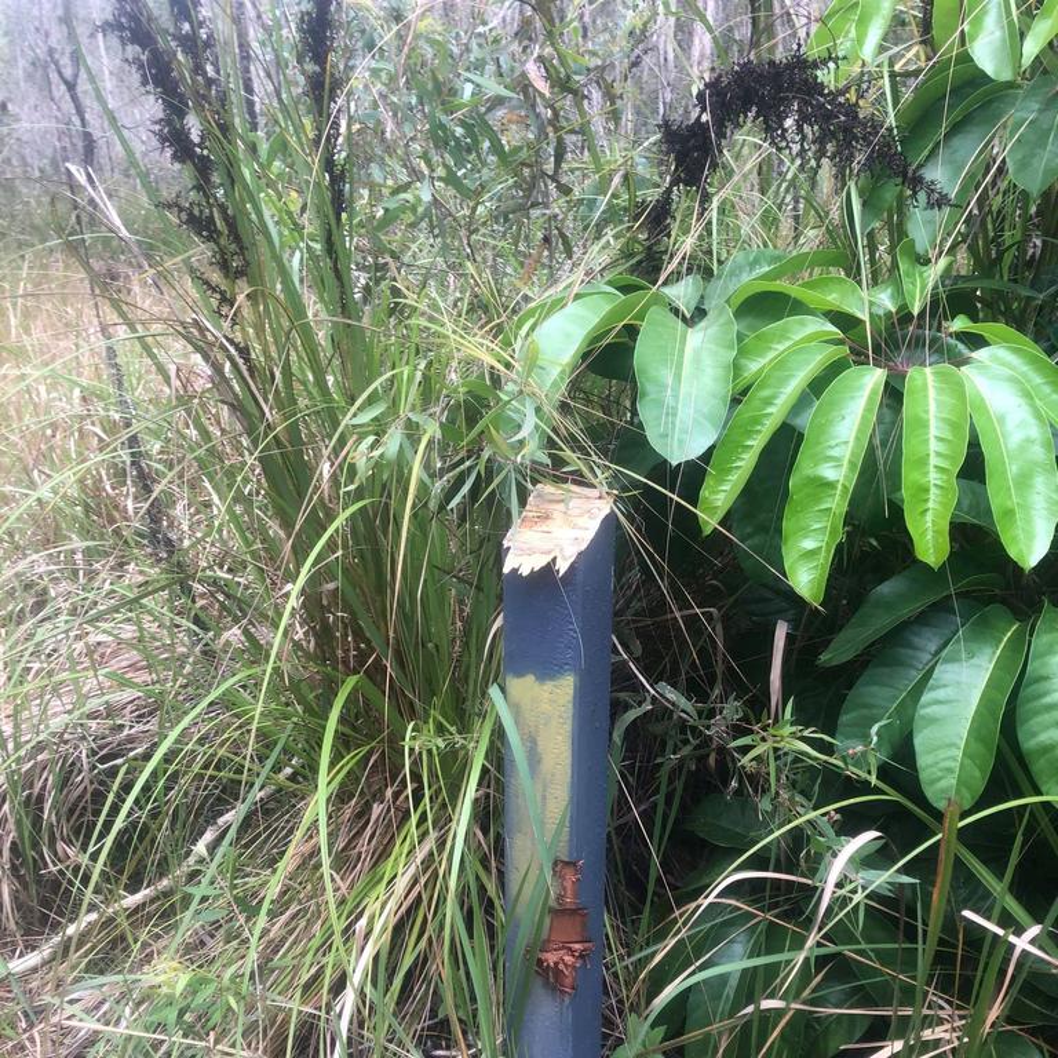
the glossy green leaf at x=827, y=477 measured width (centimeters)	6
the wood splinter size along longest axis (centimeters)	13
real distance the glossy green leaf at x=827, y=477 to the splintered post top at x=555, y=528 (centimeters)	27
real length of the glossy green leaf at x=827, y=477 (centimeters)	22
